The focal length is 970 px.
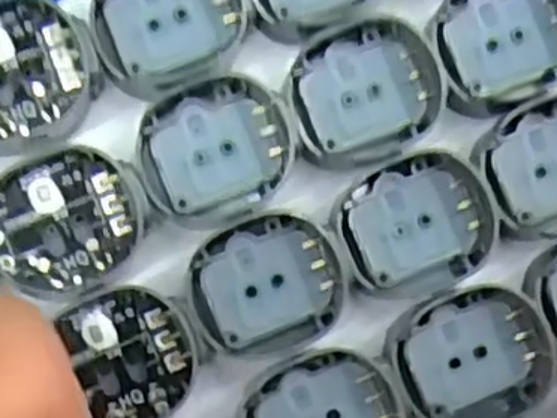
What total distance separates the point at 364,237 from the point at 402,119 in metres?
0.024

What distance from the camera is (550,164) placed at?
0.187 metres

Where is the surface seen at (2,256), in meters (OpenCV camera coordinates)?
(-0.049, 0.008, 0.169)

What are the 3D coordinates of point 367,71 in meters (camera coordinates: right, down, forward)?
(0.017, -0.026, 0.185)

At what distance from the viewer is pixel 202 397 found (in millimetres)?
178

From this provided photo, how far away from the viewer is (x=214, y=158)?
0.589ft

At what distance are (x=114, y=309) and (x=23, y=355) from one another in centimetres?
6.6

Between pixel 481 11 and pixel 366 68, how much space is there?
2.5 cm

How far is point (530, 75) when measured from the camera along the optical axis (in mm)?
190

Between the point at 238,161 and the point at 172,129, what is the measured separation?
0.013 metres

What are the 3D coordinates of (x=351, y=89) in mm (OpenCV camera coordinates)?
(14, -22, 184)

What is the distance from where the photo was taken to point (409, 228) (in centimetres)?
18.2

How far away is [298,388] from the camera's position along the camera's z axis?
0.574 ft

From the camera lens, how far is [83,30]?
0.176m

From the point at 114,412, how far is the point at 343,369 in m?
0.042

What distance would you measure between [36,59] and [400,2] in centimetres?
7.0

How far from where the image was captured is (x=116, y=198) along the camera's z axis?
0.569 feet

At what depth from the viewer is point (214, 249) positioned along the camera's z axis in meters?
0.177
